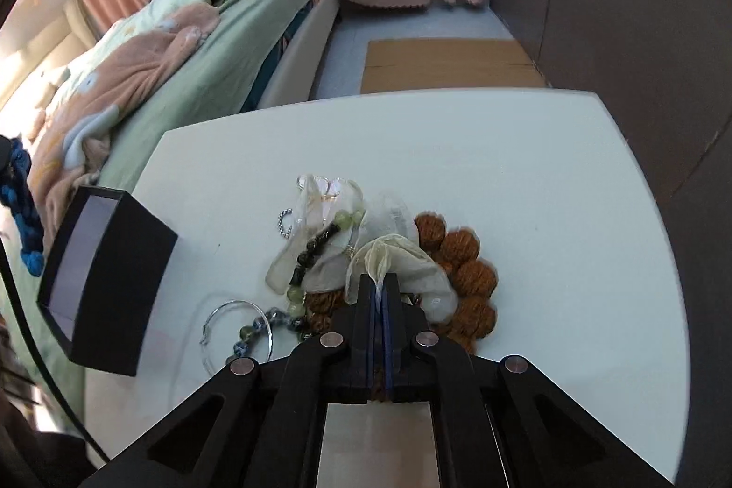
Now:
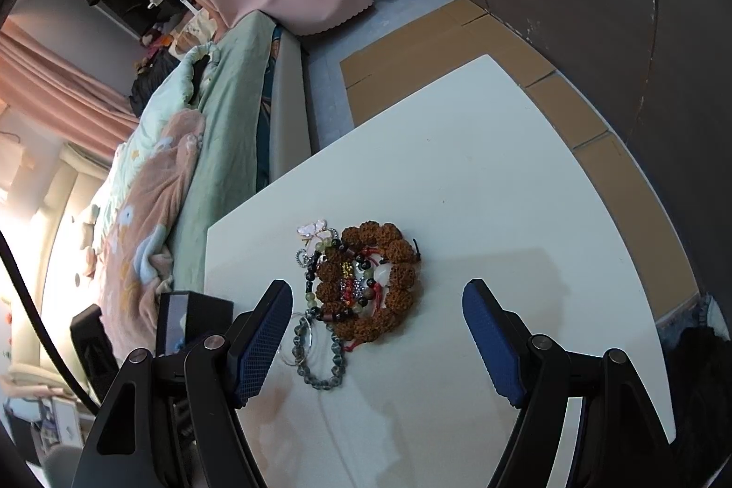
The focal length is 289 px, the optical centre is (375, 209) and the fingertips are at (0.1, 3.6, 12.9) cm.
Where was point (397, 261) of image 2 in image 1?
[480, 293]
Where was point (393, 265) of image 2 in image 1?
[473, 297]
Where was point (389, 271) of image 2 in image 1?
[455, 303]
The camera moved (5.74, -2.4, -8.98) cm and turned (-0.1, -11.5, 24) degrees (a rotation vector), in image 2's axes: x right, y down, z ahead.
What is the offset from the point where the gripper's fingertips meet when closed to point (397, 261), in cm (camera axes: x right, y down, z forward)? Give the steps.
In image 1: (480, 293)
Lens distortion: small
With the camera's turn undone = (480, 293) rotated by (0.1, 11.5, -24) degrees = (579, 233)
Disparity in x = 579 − 397 = 182 px
Pixels from centre = 579 − 375 = 204 px
Depth = (focal length × move right − pixels from centre × move ahead) / disparity = (289 × 5.74 − 204 × (-8.98)) / 182 = (1658.86 − (-1831.92)) / 182 = 3490.78 / 182 = 19.2 cm
Right of the camera = (x − centre x) × depth / focal length = (397 − 375) × 19.2 / 289 = 1.5 cm
Down from the camera = (y − centre y) × depth / focal length = (261 − 209) × 19.2 / 289 = 3.5 cm
From the fingertips = (right, down, depth) − fingertips = (1.5, 3.5, 19.2) − (0.1, 3.6, 12.9) = (1.4, -0.1, 6.3) cm
Between the fingers? no
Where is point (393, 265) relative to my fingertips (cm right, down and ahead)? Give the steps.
In image 1: (473, 297)
Lens distortion: small
With the camera's turn undone = (473, 297) rotated by (0.1, 11.5, -24) degrees = (573, 241)
Disparity in x = 573 − 393 = 180 px
Pixels from centre = 573 − 375 = 198 px
Depth = (focal length × move right − pixels from centre × move ahead) / disparity = (289 × 5.74 − 198 × (-8.98)) / 180 = (1658.86 − (-1778.04)) / 180 = 3436.9 / 180 = 19.1 cm
Right of the camera = (x − centre x) × depth / focal length = (393 − 375) × 19.1 / 289 = 1.2 cm
Down from the camera = (y − centre y) × depth / focal length = (265 − 209) × 19.1 / 289 = 3.7 cm
From the fingertips = (right, down, depth) − fingertips = (1.2, 3.7, 19.1) − (0.1, 3.6, 12.9) = (1.1, 0.1, 6.2) cm
Between the fingers? no
